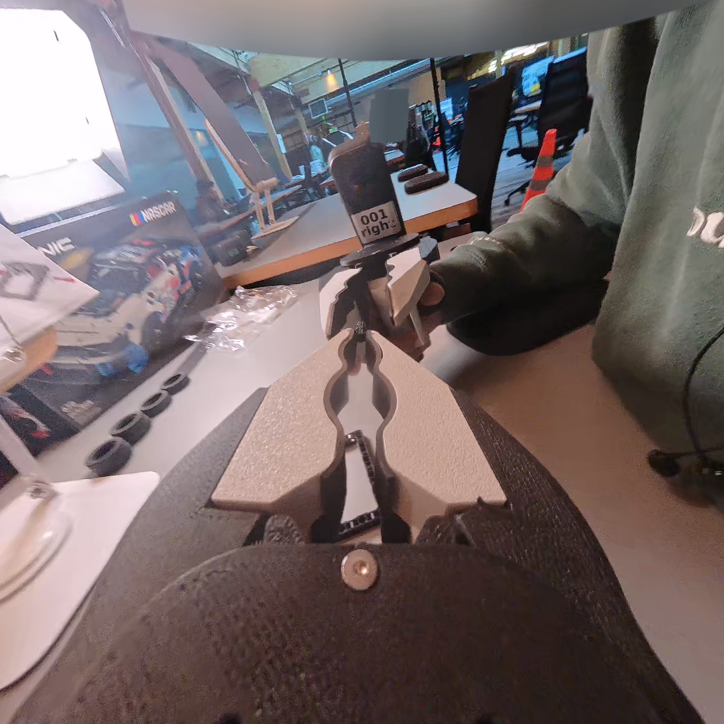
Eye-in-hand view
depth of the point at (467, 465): 72 millimeters
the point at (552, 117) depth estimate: 2663 millimeters
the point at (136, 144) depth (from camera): 4059 millimeters
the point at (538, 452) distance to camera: 226 millimeters
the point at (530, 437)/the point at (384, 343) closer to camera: the point at (384, 343)
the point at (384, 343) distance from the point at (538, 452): 177 millimeters
